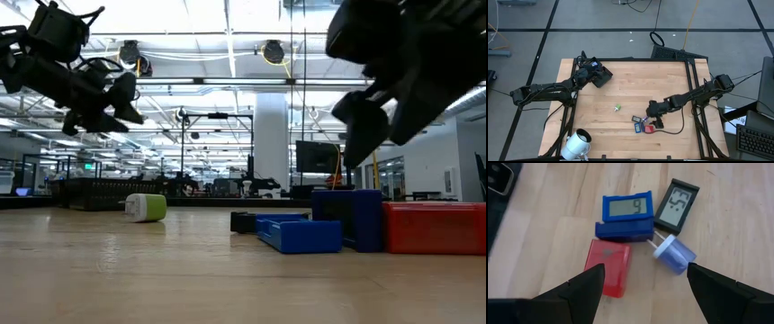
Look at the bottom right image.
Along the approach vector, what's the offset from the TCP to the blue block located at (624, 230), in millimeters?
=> 50 millimeters
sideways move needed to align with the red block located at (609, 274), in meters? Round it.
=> left: 0.03 meters
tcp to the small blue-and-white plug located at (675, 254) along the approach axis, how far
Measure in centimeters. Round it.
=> 3 centimeters
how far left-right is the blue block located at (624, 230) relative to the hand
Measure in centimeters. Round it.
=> left: 2 centimeters
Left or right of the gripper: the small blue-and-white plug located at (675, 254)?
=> right
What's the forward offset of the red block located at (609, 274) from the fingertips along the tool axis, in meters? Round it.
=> 0.03 meters
